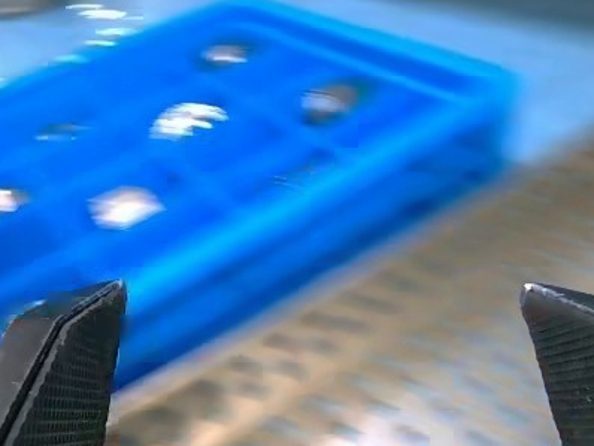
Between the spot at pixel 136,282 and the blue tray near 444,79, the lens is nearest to the spot at pixel 136,282.
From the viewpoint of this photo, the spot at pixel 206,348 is 18.8cm away.
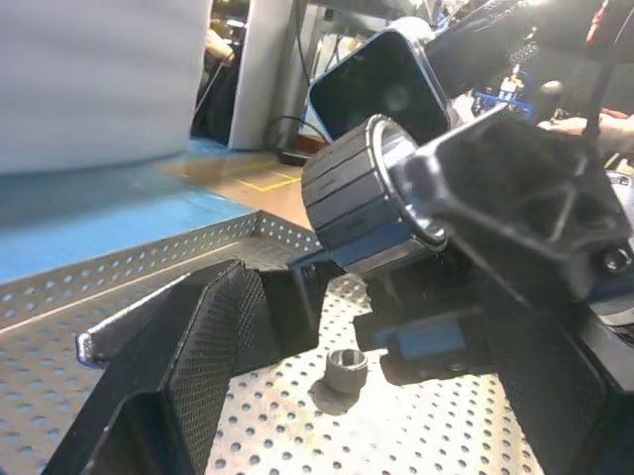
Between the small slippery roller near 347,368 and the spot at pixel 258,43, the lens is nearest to the small slippery roller near 347,368.
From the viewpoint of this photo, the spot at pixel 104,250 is 40.2cm away.
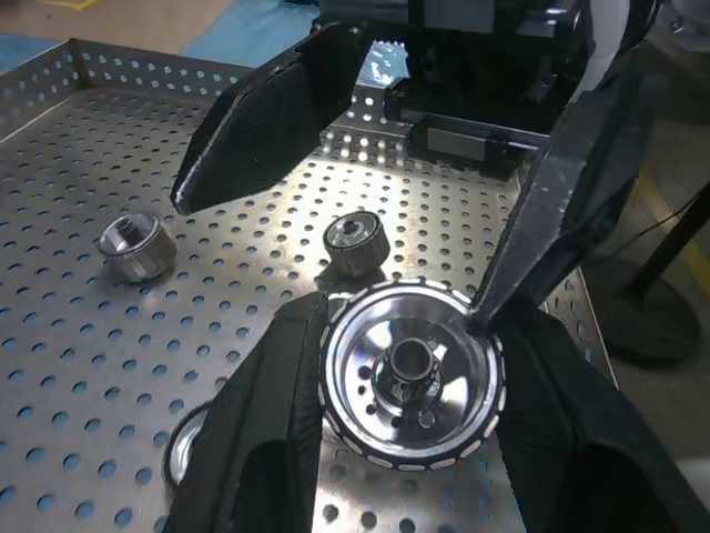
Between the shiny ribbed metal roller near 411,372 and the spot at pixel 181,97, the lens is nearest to the shiny ribbed metal roller near 411,372.
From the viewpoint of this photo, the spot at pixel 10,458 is 16.7cm away.
